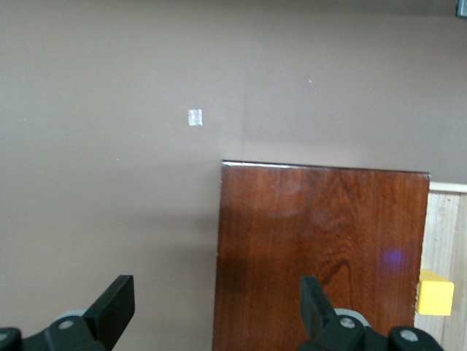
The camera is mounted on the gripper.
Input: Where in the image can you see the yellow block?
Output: <436, 292>
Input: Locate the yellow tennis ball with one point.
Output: Not in the image
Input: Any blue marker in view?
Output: No
